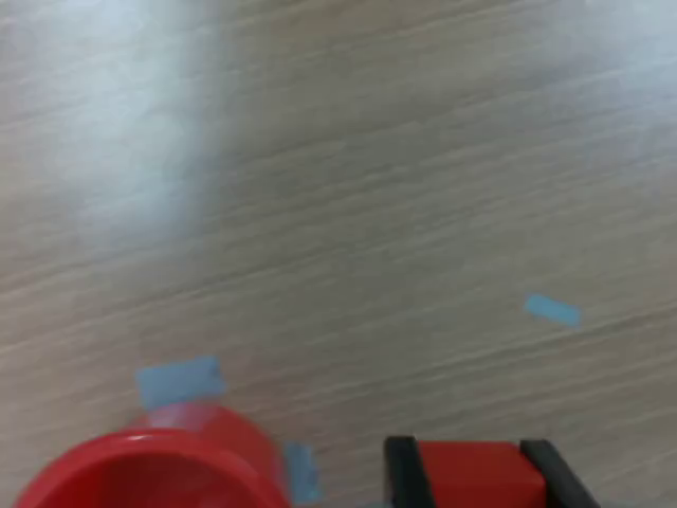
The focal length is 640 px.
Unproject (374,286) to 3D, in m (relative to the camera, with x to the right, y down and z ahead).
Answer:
(0.016, 0.013, 0.273)

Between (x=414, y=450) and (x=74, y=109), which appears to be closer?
(x=414, y=450)

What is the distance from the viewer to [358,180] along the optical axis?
271 mm

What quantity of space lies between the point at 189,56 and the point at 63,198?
77 millimetres

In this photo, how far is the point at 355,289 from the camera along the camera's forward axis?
0.894 feet

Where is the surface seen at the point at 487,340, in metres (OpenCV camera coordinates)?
(0.064, 0.036, 0.276)

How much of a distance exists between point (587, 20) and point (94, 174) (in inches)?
8.44

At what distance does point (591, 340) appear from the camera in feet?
0.91

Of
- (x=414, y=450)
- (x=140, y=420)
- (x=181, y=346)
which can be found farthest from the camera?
(x=181, y=346)

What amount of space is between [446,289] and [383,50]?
104 millimetres

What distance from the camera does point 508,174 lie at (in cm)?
27.5

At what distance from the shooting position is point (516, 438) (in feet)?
0.91

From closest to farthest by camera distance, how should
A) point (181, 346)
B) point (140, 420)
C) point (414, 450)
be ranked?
1. point (414, 450)
2. point (140, 420)
3. point (181, 346)

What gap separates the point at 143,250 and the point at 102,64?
0.253 feet

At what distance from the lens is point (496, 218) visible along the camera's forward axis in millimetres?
275

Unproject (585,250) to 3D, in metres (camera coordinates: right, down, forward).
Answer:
(0.106, -0.002, 0.277)

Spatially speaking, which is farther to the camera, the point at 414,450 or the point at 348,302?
the point at 348,302

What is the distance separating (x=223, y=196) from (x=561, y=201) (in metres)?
0.14

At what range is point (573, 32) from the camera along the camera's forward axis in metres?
0.28

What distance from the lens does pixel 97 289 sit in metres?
0.27

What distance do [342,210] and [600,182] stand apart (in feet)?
0.36

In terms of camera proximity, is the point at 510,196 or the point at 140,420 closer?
the point at 140,420

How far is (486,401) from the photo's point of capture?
277mm
